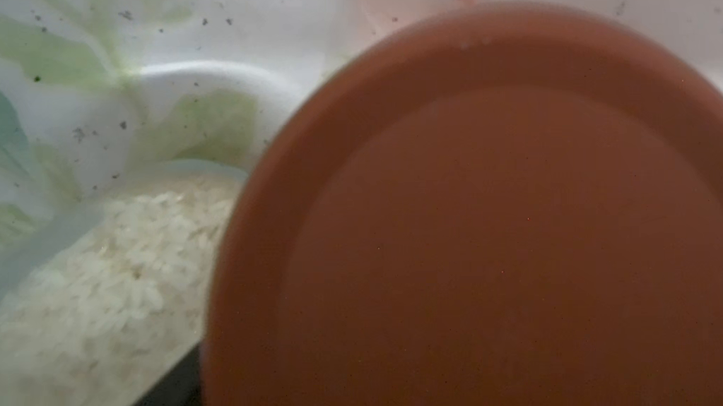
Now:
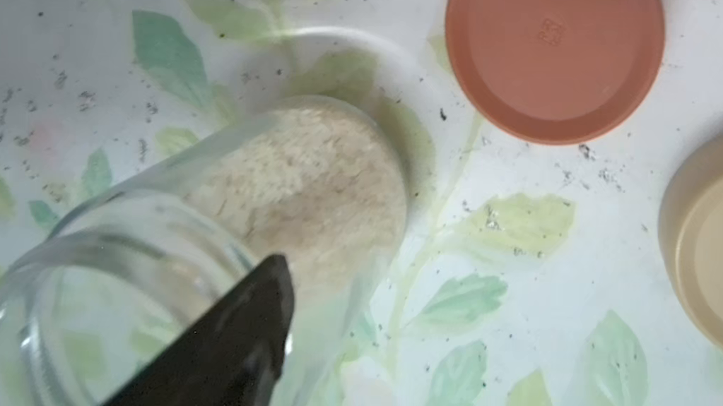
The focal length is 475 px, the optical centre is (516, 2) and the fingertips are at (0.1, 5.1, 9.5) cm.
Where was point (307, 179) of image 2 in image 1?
[169, 291]
